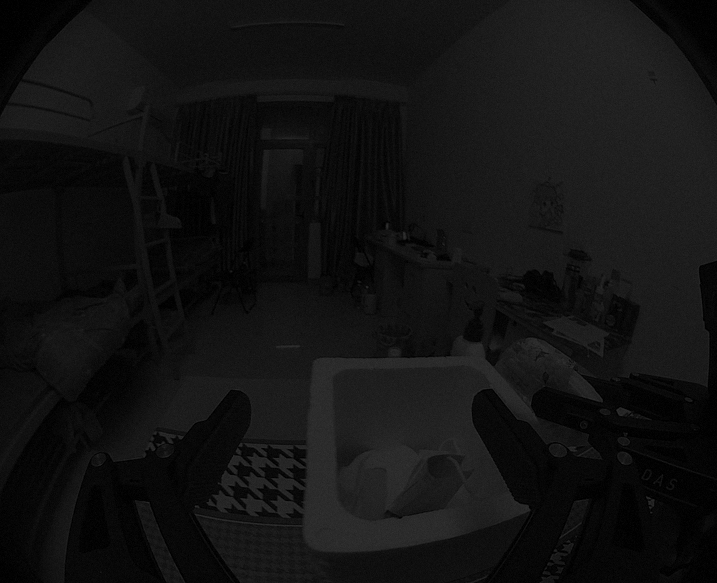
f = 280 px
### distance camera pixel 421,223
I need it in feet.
10

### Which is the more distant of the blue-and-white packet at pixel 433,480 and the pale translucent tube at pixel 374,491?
pale translucent tube

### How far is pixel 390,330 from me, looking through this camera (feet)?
6

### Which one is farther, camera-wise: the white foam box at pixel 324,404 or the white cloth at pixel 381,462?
white cloth

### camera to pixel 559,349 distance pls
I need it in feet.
2

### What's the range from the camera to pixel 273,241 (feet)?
12

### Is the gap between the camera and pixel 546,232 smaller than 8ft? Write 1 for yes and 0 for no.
1

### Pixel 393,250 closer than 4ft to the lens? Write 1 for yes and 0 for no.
0

